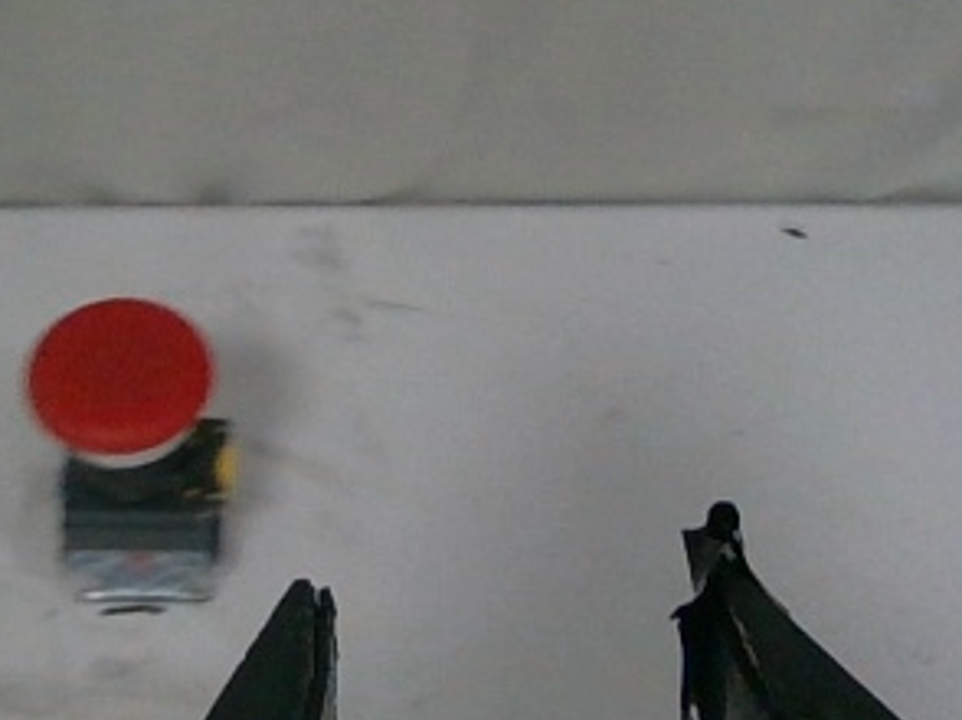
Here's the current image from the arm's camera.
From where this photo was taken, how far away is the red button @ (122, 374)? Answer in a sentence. Along the camera's viewing axis, the red button @ (122, 374) is 26.1 cm out.
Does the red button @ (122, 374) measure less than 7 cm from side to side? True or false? True.
